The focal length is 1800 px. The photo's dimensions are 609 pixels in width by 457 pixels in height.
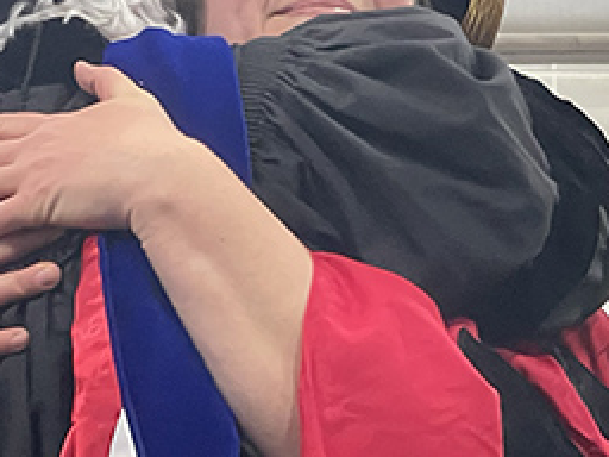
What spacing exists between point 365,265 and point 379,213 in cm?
4

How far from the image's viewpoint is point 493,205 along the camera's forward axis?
1.22 metres

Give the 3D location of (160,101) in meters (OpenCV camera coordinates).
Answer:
(-0.10, -0.09, 1.27)

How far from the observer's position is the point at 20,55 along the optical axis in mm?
1352

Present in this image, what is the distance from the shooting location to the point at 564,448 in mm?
1248

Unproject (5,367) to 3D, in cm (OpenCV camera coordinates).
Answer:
(-20, 9, 121)

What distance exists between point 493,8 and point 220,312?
1.99 ft

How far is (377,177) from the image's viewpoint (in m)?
1.22

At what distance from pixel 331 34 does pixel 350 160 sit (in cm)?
12

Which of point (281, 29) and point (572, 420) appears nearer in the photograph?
point (572, 420)

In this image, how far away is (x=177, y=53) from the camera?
128cm

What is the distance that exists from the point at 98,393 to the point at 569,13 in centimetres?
1016

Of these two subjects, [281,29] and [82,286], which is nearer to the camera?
[82,286]

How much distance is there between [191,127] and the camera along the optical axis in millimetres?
1259

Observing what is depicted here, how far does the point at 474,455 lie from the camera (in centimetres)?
114

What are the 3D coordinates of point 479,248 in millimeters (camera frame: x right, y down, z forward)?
(117, 13, 1216)

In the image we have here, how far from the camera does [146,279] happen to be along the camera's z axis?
3.92 feet

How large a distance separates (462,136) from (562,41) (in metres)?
17.0

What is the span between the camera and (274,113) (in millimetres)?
1259

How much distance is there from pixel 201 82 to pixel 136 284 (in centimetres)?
16
